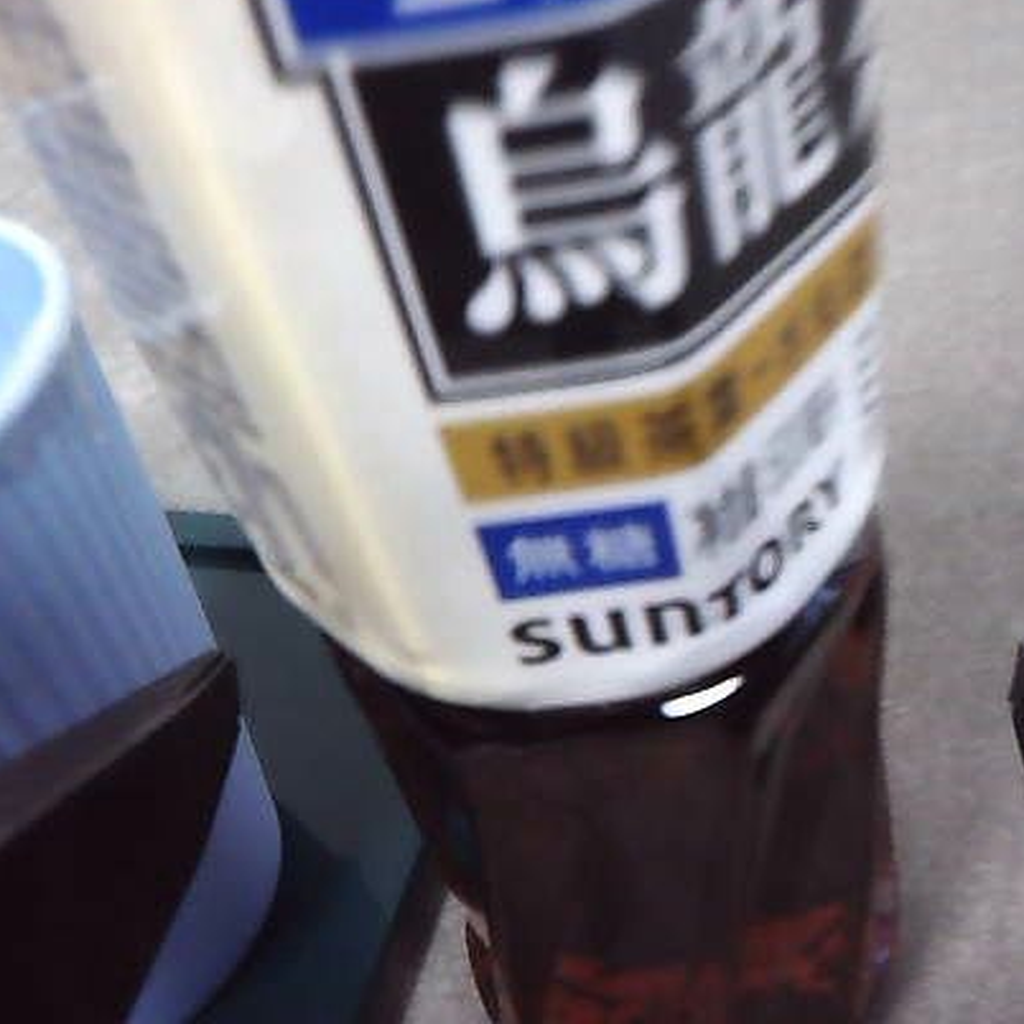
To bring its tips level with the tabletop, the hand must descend 74 mm.
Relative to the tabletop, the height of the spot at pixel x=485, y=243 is 141 mm.
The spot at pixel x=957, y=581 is 0 mm above the tabletop.
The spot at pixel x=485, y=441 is 126 mm above the tabletop.
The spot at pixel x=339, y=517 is 119 mm above the tabletop.
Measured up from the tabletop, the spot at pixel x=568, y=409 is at 128 mm.
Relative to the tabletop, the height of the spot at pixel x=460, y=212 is 143 mm.
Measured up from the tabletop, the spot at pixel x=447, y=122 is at 149 mm.
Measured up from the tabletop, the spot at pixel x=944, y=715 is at 0 mm.
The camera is 176 mm above the tabletop.
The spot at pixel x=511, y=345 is 133 mm above the tabletop.
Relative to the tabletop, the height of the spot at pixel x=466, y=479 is 123 mm.
